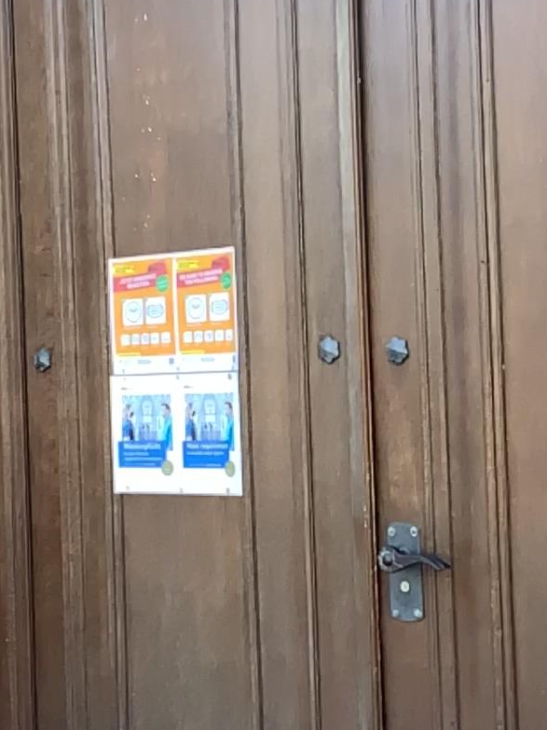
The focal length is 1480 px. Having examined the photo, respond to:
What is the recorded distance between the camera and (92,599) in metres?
3.91

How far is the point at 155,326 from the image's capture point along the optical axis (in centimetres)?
373

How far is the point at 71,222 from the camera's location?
3.92 metres

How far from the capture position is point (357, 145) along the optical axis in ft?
11.0

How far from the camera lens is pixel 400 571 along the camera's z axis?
10.8ft

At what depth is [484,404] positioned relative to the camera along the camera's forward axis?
10.4 feet

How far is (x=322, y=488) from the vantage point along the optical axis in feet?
11.3

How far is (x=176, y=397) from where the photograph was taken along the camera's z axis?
370 cm
